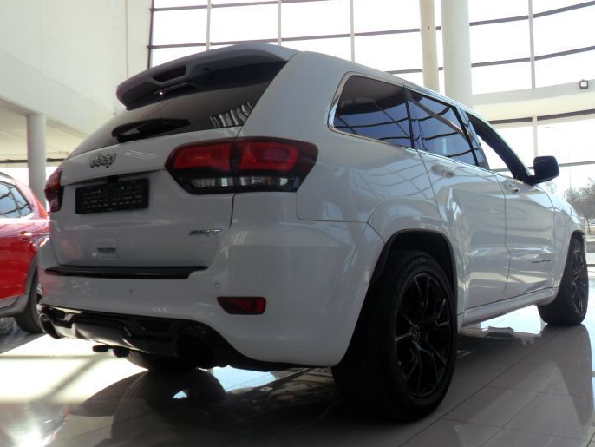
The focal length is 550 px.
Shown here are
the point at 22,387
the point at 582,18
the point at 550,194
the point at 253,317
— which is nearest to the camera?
the point at 253,317

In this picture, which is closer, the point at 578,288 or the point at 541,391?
the point at 541,391

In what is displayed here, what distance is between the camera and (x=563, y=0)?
12.7 meters

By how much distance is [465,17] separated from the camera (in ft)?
30.5

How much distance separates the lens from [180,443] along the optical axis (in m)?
2.09

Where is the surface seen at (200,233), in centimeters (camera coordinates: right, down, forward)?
(-32, 3, 183)

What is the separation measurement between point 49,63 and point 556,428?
40.5 feet

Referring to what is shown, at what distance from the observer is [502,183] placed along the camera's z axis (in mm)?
3116

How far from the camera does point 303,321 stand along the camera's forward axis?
1774 mm

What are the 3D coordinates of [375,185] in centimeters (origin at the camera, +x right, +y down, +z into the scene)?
(29, -14, 204)

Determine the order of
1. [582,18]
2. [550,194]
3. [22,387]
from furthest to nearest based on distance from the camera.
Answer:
[582,18]
[550,194]
[22,387]

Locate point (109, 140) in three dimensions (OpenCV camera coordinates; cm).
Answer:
(-78, -34, 229)

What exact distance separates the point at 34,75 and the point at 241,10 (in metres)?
6.34

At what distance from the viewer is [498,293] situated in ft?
9.65

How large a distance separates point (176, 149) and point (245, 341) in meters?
0.70

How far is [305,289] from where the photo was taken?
5.81 feet

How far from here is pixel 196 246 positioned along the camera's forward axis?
6.05ft

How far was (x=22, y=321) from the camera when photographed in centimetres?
460

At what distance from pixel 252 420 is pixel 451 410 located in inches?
34.3

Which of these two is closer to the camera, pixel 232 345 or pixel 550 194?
pixel 232 345

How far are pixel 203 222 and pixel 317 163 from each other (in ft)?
1.41

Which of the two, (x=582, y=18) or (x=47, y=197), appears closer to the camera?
(x=47, y=197)

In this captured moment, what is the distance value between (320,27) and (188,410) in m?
13.8
